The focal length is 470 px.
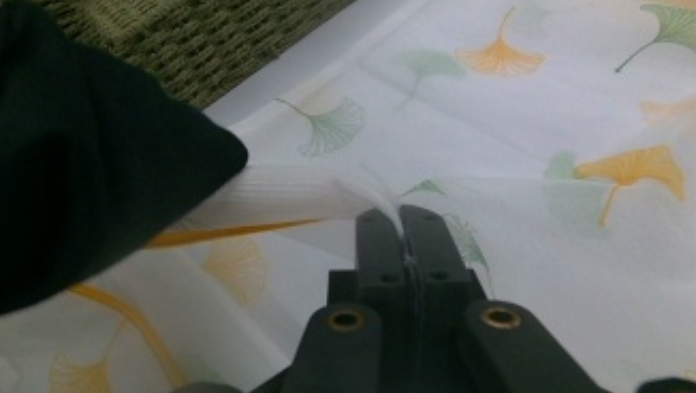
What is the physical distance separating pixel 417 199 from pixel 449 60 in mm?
117

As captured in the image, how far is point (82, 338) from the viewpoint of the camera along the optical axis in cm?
24.4

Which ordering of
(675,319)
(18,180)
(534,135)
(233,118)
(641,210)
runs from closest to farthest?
(18,180) → (675,319) → (641,210) → (534,135) → (233,118)

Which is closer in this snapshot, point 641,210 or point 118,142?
point 118,142

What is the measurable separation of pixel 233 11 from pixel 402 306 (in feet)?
0.96

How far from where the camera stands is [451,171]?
0.26 metres

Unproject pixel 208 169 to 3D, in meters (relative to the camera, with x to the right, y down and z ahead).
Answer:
(-0.038, -0.007, 0.126)

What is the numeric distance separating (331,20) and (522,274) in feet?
0.83

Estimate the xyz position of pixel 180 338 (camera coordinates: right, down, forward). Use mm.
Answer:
(-84, 72, 231)

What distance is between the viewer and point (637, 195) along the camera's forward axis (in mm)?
228

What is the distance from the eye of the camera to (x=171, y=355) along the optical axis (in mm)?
227

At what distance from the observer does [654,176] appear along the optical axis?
0.23m

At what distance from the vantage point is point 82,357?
238 millimetres

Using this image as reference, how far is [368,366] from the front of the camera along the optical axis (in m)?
0.06

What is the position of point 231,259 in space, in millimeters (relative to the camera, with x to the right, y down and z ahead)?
(-63, 35, 253)

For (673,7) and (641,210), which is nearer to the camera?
(641,210)

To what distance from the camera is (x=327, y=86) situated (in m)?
0.32

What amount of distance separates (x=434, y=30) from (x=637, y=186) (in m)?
0.18

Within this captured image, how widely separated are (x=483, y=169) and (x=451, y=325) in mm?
187

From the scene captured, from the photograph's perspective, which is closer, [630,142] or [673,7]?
[630,142]

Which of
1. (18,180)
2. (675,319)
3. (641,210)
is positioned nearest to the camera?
(18,180)

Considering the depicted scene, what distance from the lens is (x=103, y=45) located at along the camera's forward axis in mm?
282

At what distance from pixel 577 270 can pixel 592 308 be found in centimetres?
1.9
